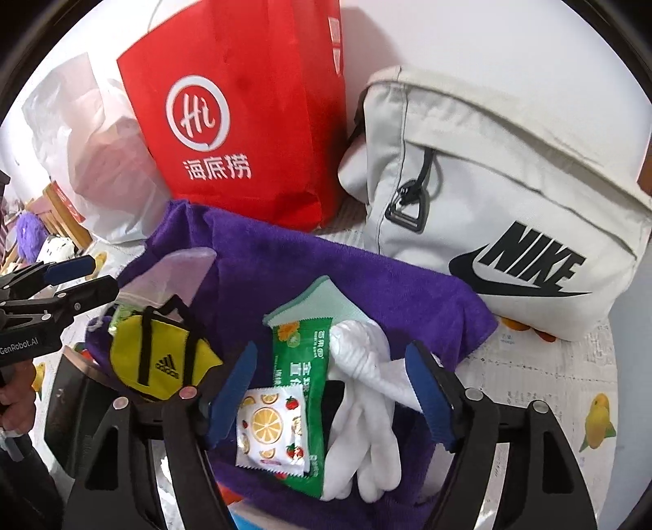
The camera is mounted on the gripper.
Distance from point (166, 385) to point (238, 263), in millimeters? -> The distance is about 143 mm.
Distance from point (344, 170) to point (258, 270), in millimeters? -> The distance is about 128 mm.
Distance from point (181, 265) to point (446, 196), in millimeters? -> The distance is about 250 mm.
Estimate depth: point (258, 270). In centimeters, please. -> Around 24 cm.
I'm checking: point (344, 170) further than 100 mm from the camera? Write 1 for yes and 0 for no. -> 1
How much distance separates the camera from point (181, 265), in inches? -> 9 in or so.
